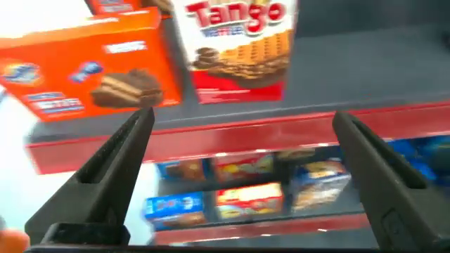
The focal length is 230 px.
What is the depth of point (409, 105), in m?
0.25
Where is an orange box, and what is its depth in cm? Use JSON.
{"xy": [89, 69], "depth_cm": 22.7}
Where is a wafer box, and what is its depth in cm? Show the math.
Position in the image: (236, 32)
Edge pixels: (184, 51), (290, 51)
Size in pixels = 290 − 184 = 106 px
Physical size ≈ 9.8 cm
Distance = focal length × physical size / size in pixels = 230 × 9.8 / 106 = 21.3 cm
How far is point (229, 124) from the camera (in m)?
0.26
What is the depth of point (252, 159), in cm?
59.3
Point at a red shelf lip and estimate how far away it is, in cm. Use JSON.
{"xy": [299, 225], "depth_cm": 57.6}
